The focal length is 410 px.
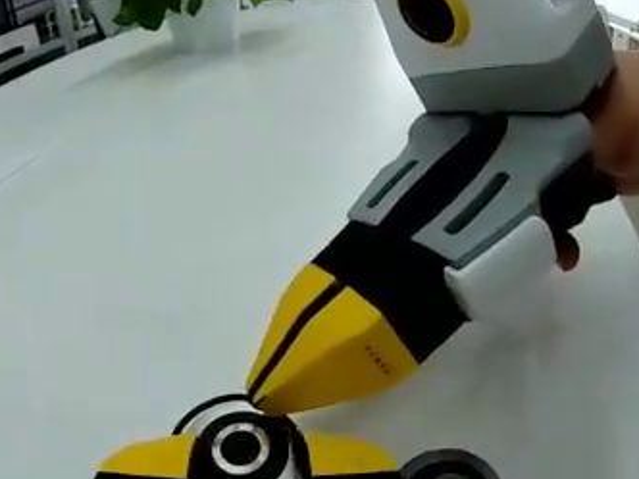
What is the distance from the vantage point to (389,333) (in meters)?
0.105

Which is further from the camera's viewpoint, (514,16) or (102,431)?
(102,431)

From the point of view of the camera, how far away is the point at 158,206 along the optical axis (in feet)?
0.875

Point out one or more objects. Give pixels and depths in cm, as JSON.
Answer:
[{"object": "small metal wheel", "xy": [243, 464], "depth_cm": 11.7}]

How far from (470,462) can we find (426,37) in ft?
0.467

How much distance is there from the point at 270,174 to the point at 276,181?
0.039 feet

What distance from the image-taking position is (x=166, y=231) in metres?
0.244

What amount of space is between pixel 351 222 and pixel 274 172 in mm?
164

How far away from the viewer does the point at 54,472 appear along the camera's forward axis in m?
0.119

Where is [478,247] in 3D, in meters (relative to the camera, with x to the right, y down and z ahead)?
(0.041, 0.002, 0.099)

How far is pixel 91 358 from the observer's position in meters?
0.166

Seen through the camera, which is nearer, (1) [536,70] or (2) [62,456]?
(1) [536,70]

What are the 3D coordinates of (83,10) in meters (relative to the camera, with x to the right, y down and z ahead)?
(-1.471, -1.521, 2.013)

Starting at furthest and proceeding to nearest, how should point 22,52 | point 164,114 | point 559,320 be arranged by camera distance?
1. point 22,52
2. point 164,114
3. point 559,320

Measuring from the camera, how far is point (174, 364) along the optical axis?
0.549 ft

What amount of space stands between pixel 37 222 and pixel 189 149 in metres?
0.144

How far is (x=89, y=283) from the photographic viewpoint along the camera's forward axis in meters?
0.206

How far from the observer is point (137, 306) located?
19.4 cm
